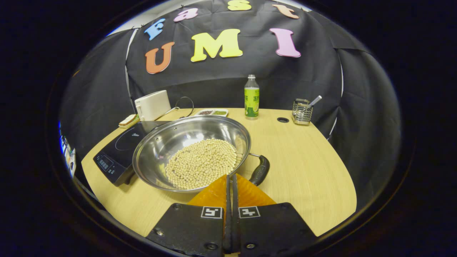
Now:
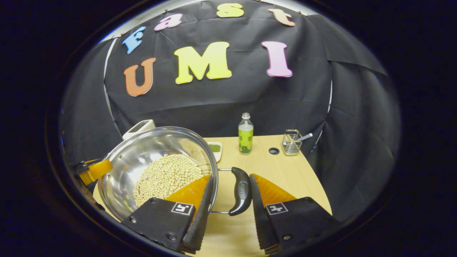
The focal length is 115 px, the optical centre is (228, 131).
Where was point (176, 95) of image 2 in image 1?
[191, 72]
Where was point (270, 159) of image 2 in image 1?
[279, 126]
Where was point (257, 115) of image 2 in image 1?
[269, 91]
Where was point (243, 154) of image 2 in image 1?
[249, 118]
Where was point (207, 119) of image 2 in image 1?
[218, 94]
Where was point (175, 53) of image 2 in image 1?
[192, 37]
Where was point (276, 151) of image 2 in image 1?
[285, 120]
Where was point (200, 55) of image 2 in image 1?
[214, 38]
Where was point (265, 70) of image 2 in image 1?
[274, 50]
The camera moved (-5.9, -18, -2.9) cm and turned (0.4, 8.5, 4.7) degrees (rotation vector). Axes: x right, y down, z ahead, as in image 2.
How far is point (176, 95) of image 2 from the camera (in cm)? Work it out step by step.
Same point in image 1: (191, 72)
Lens distortion: too large to triangulate
Depth by eye ≈ 66.1 cm
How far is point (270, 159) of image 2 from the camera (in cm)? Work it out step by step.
Same point in image 1: (279, 126)
Lens distortion: too large to triangulate
Depth by eye ≈ 48.5 cm
